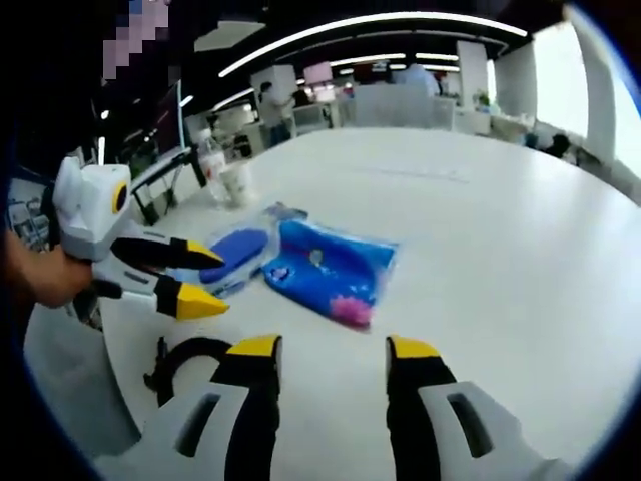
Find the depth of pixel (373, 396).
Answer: 4.7 in
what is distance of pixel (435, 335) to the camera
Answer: 5.8 in
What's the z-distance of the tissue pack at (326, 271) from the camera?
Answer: 8.2 in
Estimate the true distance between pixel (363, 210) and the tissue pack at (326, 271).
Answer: 5.4 in
